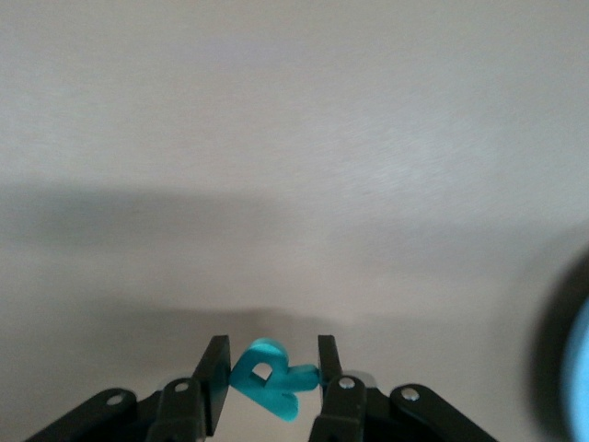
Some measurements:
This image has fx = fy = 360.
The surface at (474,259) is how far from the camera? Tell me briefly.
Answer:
About 8.5 in.
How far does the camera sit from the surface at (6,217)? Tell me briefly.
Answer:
Looks like 7.3 in.
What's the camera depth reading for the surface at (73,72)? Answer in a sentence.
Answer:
Its depth is about 7.1 in.
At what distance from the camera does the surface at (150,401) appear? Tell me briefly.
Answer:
About 4.5 in from the camera.
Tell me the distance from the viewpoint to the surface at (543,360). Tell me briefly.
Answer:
8.9 in from the camera.
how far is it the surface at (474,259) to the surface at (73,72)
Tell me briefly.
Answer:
~9.7 in
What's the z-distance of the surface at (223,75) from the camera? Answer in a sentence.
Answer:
That's 7.5 in.
